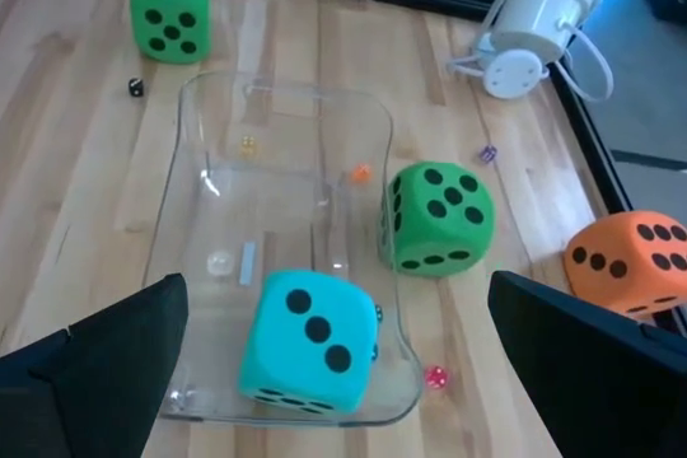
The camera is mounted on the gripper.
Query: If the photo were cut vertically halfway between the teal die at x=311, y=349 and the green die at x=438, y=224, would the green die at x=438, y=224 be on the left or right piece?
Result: Right.
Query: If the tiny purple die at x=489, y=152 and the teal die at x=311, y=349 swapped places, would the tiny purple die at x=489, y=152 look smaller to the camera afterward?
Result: No.
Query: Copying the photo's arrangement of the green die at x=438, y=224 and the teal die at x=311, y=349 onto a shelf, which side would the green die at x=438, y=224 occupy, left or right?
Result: Right.
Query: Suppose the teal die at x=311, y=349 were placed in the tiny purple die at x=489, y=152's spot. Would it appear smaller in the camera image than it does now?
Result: Yes.
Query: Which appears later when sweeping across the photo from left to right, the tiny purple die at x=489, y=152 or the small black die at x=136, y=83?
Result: The tiny purple die.
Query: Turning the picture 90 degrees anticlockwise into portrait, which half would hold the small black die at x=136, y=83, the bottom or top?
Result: Bottom.
